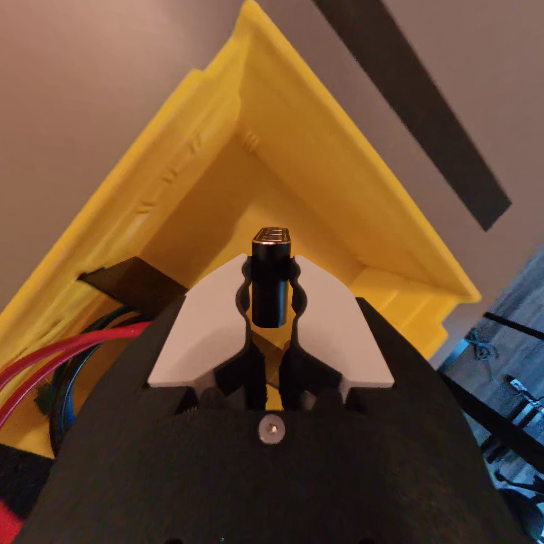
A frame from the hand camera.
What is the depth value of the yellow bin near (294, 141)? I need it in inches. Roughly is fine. The yellow bin near (294, 141) sits about 6 in away.
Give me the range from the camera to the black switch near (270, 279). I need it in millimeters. That's 132 mm.
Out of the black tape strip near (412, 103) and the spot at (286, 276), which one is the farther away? The black tape strip near (412, 103), I'd say.
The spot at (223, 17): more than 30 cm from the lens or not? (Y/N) N
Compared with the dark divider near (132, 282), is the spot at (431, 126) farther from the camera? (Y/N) Y
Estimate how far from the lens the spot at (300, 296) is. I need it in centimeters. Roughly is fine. 10 cm.
